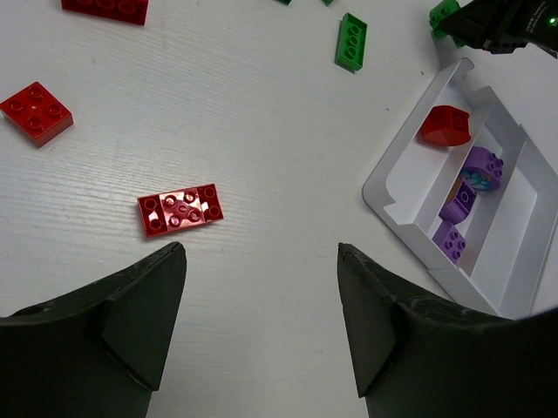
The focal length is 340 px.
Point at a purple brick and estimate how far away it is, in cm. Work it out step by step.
Location: (448, 239)
Edge pixels: (438, 228), (462, 253)
Span in the image = √((462 − 438)² + (253 − 228)²) = 35 px
True span ≈ 4.0 cm
Depth = focal length × true span ÷ span in the image = 340 × 4.0 ÷ 35 = 38.9 cm
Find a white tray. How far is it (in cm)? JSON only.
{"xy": [508, 228], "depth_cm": 49.2}
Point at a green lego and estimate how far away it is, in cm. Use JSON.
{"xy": [350, 56], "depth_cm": 39.6}
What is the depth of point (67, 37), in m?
0.274
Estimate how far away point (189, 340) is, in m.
0.278
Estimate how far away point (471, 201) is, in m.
0.428
